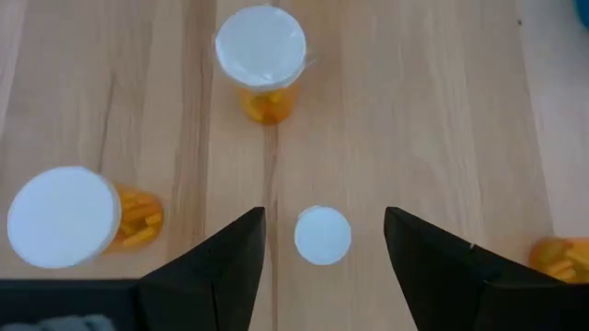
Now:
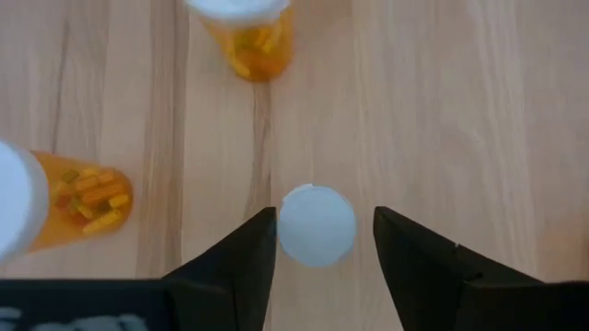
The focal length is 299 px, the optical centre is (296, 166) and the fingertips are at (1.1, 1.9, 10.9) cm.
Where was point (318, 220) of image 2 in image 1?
[323, 229]
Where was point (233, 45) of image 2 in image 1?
[249, 96]
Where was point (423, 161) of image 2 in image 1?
[398, 187]
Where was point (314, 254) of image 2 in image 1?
[320, 254]
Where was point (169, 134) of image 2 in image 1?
[195, 165]
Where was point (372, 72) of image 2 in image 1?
[357, 118]
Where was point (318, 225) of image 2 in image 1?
[323, 233]
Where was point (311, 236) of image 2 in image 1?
[318, 241]
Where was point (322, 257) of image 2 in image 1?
[326, 258]
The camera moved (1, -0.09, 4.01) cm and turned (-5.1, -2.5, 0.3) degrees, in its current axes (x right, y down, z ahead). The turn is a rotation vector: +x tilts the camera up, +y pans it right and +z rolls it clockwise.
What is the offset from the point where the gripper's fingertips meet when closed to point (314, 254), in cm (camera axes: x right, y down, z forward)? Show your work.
In image 1: (320, 254)
Lens distortion: small
Corrected for the turn = (320, 254) rotated by (5.1, 2.5, -0.3) degrees = (333, 226)
Parallax in y = 226 - 254 = -28 px
Pixels from centre = 226 - 166 = 60 px
Depth = (focal length * move down - pixels from centre * move ahead) / parallax = (299 * (-0.09) - 60 * 4.01) / (-28) = (-26.91 - 240.6) / (-28) = -267.51 / (-28) = 9.6 cm
Right of the camera = (x - centre x) * depth / focal length = (314 - 296) * 9.6 / 299 = 0.6 cm
Down from the camera = (y - centre y) * depth / focal length = (254 - 166) * 9.6 / 299 = 2.8 cm
Offset = (right, down, depth) - fingertips = (0.6, 2.8, 9.6) - (1.1, 1.9, 10.9) = (-0.5, 0.9, -1.3) cm
Between the fingers? yes
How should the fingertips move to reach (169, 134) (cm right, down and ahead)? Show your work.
In image 1: (195, 165)
Lens distortion: small
Corrected for the turn = (195, 165) rotated by (5.1, 2.5, -0.3) degrees = (209, 139)
Parallax in x = 209 - 169 = 40 px
Pixels from centre = 209 - 296 = -87 px
Depth = (focal length * move right - pixels from centre * move ahead) / parallax = (299 * 1 - (-87) * 4.01) / 40 = (299 - (-348.87)) / 40 = 647.87 / 40 = 16.2 cm
Right of the camera = (x - centre x) * depth / focal length = (169 - 296) * 16.2 / 299 = -6.9 cm
Down from the camera = (y - centre y) * depth / focal length = (134 - 166) * 16.2 / 299 = -1.7 cm
Offset = (right, down, depth) - fingertips = (-6.9, -1.7, 16.2) - (1.1, 1.9, 10.9) = (-8.0, -3.6, 5.3) cm
Between the fingers? no
